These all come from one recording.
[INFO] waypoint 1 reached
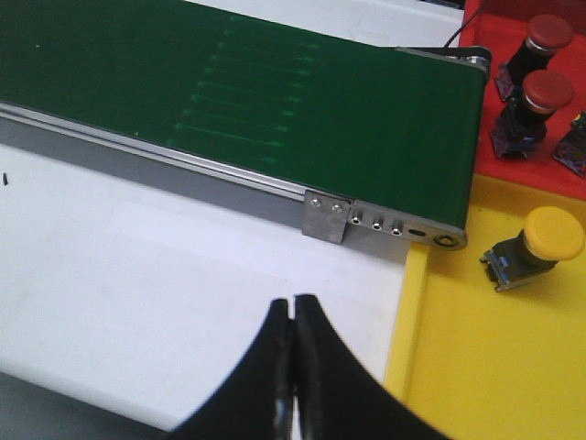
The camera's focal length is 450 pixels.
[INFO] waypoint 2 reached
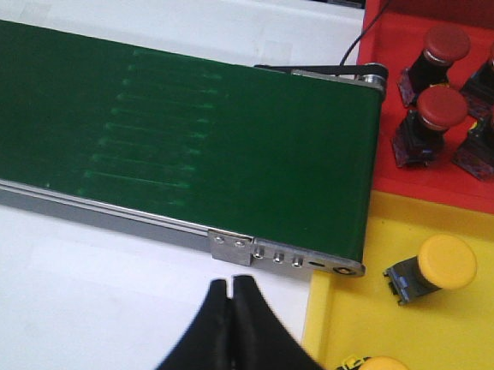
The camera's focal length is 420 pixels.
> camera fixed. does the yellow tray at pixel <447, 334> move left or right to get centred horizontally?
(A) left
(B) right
(A) left
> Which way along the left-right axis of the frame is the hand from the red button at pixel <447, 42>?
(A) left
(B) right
(A) left
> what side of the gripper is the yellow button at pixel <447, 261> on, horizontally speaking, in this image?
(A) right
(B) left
(A) right
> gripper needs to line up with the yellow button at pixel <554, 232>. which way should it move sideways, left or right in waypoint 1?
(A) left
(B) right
(B) right
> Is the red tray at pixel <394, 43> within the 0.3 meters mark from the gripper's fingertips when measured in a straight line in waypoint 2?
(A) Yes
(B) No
(B) No
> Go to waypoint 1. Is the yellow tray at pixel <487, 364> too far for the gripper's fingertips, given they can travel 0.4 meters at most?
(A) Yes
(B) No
(B) No
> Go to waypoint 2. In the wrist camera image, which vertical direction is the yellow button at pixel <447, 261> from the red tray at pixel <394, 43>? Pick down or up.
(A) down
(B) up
(A) down
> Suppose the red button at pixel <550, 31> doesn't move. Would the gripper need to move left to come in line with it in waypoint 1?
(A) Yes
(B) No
(B) No
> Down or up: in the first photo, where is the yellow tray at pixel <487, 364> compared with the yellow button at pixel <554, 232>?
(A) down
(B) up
(A) down
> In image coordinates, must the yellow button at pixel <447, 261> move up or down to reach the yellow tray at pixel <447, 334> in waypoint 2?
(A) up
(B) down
(B) down
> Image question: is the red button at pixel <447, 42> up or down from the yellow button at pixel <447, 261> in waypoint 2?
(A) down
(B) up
(B) up
